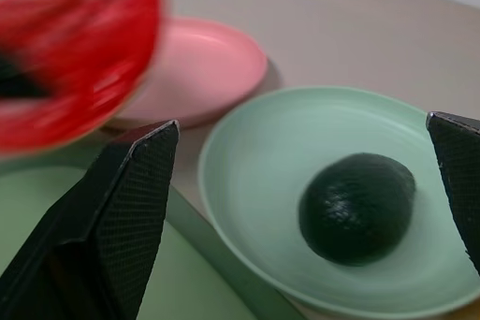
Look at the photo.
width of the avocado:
6.0 centimetres
